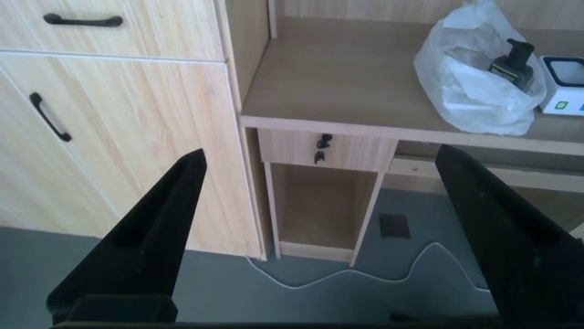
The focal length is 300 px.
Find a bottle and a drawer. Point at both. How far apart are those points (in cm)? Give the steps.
Bottle: at (509, 67), depth ≈ 52.5 cm
Drawer: at (356, 152), depth ≈ 63.9 cm
Difference in the image plane ≈ 28.6 cm
Depth difference = 63.9 − 52.5 = 11.4 cm
Total distance = √(difference in the image plane² + depth difference²) = √(28.6² + 11.4²) = 30.8 cm
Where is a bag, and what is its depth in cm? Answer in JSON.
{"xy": [484, 105], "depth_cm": 50.4}
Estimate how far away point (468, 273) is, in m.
1.076
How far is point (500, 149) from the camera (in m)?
0.610
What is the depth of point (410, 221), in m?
1.196
